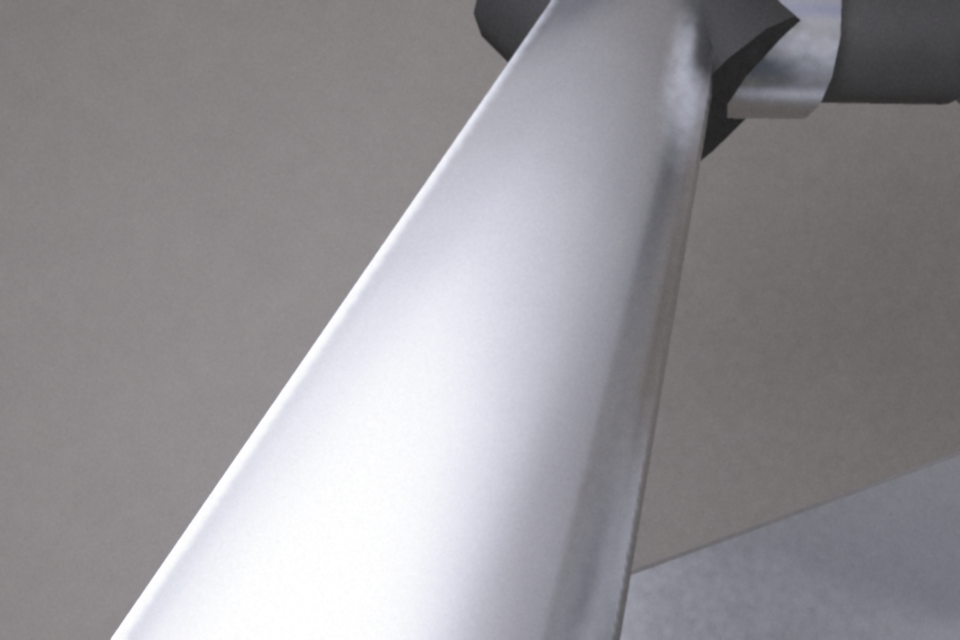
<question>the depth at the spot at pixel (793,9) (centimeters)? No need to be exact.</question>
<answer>38 centimetres.</answer>
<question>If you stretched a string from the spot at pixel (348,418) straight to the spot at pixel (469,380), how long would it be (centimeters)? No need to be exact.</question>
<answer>2 centimetres.</answer>
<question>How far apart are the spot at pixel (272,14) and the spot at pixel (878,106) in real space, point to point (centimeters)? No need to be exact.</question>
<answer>75 centimetres.</answer>
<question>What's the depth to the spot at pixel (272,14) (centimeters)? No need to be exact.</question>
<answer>128 centimetres.</answer>
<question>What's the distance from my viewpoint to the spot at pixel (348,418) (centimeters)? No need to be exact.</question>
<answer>15 centimetres.</answer>
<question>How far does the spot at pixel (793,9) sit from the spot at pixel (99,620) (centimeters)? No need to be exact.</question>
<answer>91 centimetres.</answer>
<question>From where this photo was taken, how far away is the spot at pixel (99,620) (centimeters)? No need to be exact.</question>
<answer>103 centimetres.</answer>
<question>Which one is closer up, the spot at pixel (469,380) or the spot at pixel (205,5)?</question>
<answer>The spot at pixel (469,380).</answer>
